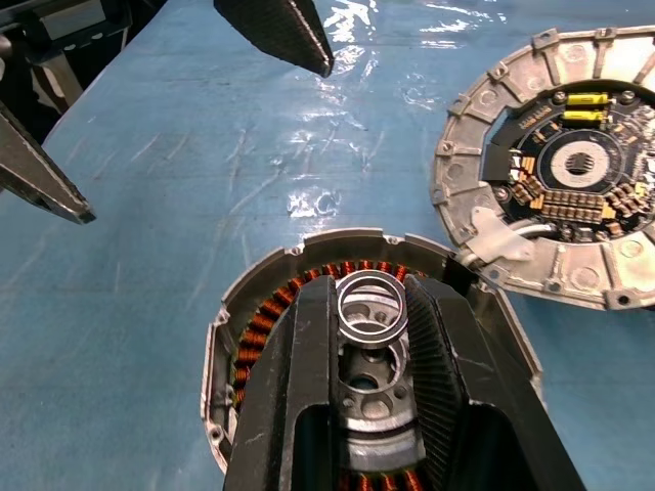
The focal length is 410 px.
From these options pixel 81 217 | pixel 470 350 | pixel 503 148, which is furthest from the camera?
pixel 503 148

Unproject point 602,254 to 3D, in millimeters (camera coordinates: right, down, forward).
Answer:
(81, 2, 116)

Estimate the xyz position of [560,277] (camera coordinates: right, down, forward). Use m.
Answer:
(0.070, 0.009, 0.119)

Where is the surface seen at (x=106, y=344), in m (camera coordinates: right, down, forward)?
(-0.090, 0.040, 0.164)

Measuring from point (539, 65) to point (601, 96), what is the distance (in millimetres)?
21

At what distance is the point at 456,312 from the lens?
0.249ft

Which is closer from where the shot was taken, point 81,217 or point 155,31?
point 81,217

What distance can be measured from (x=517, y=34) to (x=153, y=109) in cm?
32.7

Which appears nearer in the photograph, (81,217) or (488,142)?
(81,217)

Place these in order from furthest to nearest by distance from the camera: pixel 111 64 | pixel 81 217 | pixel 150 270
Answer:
pixel 111 64 > pixel 150 270 > pixel 81 217

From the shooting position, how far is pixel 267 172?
0.778 feet

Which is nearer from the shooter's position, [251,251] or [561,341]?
[561,341]

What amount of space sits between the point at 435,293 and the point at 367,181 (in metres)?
0.15

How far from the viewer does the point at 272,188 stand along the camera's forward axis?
22.7 centimetres

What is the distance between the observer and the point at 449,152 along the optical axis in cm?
14.1

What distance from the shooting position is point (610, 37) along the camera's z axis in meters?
0.12

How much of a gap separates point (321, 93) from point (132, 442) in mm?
247

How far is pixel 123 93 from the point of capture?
0.31m

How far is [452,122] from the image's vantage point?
0.14m

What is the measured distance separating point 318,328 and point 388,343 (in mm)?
29

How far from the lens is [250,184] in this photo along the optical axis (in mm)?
230

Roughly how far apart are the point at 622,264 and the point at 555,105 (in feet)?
0.18

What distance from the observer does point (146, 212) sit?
0.711 ft
